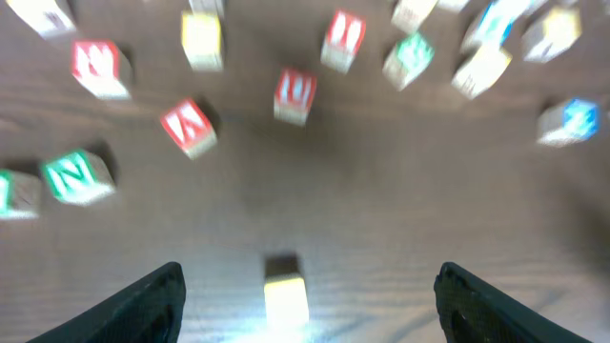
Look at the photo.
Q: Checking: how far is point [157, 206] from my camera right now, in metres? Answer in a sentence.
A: In this image, the depth of point [157, 206] is roughly 0.259 m.
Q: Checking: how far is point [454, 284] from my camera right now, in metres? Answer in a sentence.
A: In this image, the depth of point [454, 284] is roughly 0.082 m.
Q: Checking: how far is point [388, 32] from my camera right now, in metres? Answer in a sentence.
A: In this image, the depth of point [388, 32] is roughly 0.317 m.
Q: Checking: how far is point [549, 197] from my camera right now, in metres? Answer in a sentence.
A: In this image, the depth of point [549, 197] is roughly 0.307 m.
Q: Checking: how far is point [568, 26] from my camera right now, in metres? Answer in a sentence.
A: In this image, the depth of point [568, 26] is roughly 0.309 m.
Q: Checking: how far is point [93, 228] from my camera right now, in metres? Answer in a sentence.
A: In this image, the depth of point [93, 228] is roughly 0.249 m.
